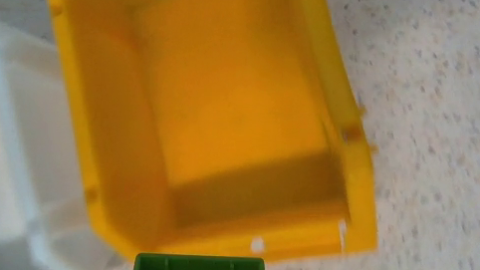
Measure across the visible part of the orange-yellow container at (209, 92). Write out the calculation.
Real size ≈ 11.7 cm
Edges: (70, 113), (341, 62)
Apparent size = sqrt((341 - 70)^2 + (113 - 62)^2) = 276 px
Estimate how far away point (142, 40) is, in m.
0.248
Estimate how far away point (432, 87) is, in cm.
20.2
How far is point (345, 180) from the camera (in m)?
0.160
